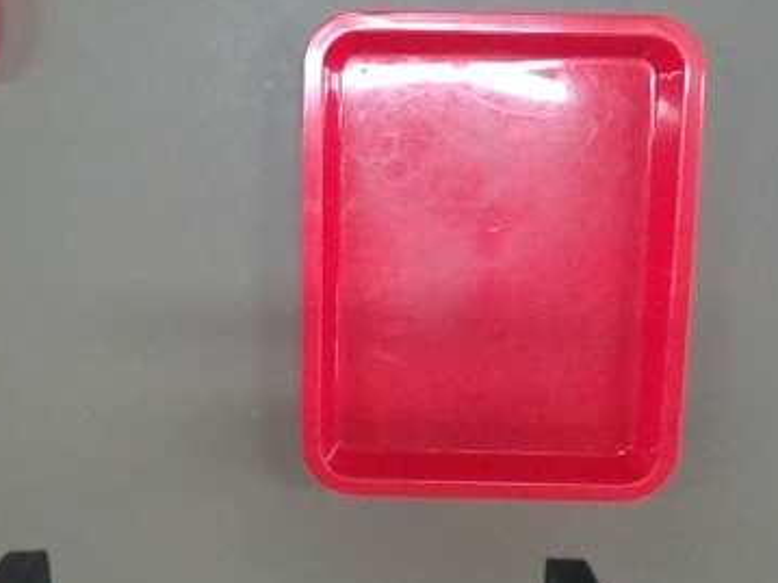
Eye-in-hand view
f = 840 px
**Do you know how wide the tray @ [501, 159] is? Use a full sentence.**
In reality, the tray @ [501, 159] is 26.0 cm wide.

